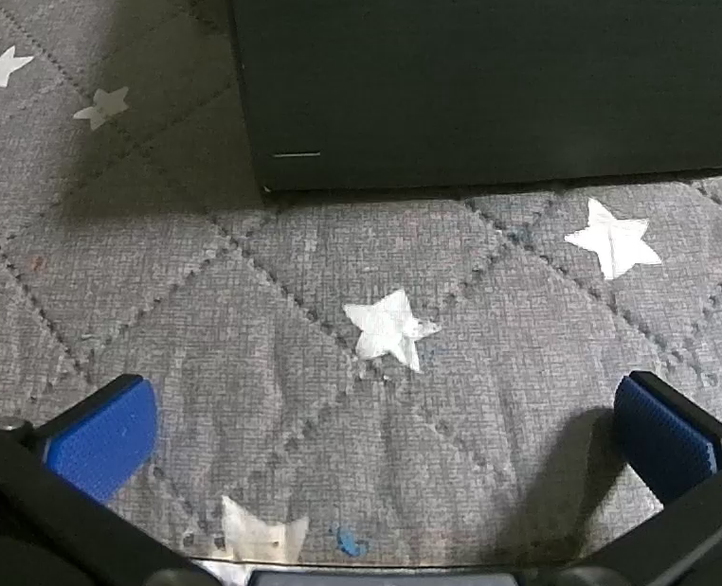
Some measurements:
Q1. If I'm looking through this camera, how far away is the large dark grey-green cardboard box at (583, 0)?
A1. It's 5.7 inches away.

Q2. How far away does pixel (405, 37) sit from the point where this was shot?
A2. About 5.9 inches.

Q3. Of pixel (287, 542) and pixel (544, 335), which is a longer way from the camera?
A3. Probably pixel (544, 335).

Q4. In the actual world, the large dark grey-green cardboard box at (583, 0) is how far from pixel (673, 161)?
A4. Roughly 2.5 inches.

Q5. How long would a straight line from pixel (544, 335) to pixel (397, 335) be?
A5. Best guess: 1.4 inches.

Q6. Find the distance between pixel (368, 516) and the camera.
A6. Depth: 5.7 inches.

